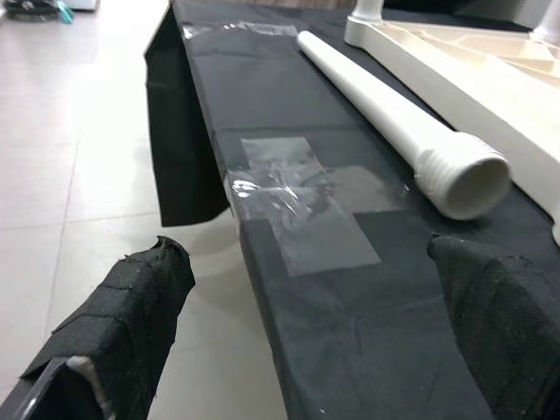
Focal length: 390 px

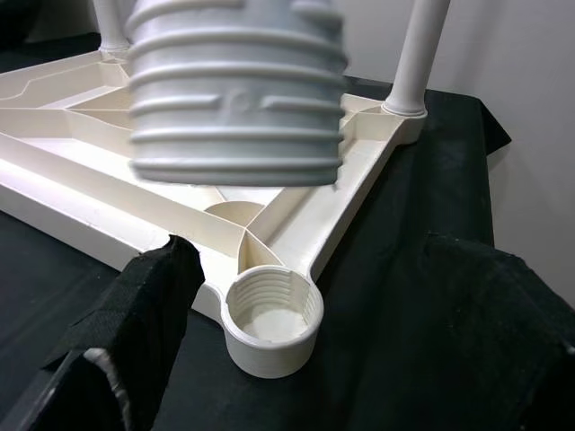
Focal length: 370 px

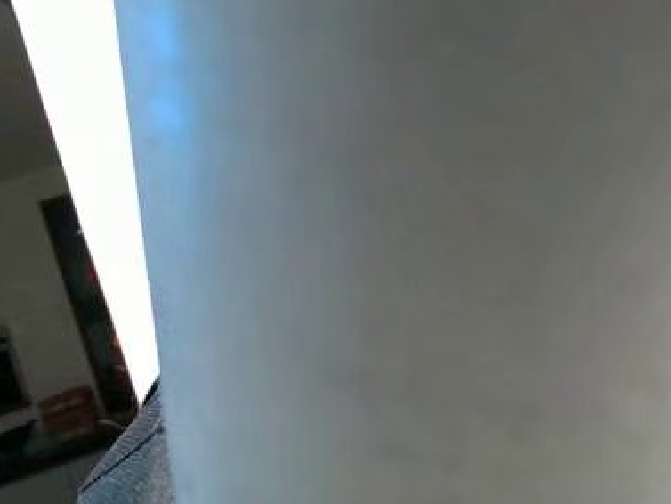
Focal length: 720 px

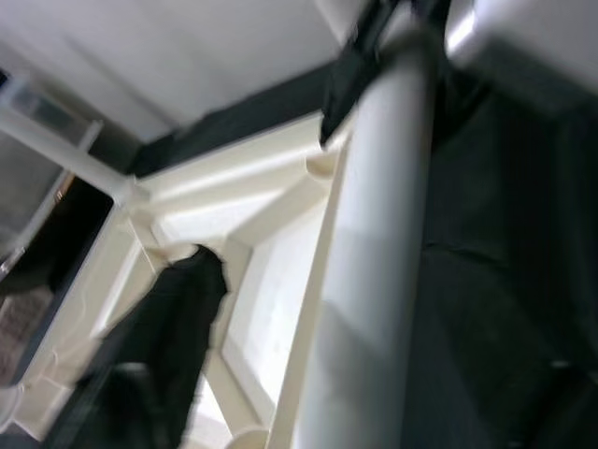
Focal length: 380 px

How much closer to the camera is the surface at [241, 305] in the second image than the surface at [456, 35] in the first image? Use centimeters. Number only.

38.7

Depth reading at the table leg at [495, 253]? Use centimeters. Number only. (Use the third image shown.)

4.5

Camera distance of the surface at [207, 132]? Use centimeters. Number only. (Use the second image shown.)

8.5

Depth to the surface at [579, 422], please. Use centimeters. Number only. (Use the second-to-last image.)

5.0

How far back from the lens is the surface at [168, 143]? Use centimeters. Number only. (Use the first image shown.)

84.3

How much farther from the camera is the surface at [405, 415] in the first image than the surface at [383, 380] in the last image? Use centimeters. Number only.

4.6

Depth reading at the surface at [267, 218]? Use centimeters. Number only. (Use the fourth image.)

32.2

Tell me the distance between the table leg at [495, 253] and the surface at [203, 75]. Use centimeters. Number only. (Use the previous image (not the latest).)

2.2

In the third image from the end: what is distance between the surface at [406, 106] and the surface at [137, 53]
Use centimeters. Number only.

36.4

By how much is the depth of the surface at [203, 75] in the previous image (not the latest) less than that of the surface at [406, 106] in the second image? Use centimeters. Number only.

36.0

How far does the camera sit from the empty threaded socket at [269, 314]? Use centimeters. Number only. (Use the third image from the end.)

20.6

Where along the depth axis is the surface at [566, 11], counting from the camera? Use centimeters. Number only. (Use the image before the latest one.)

4.0

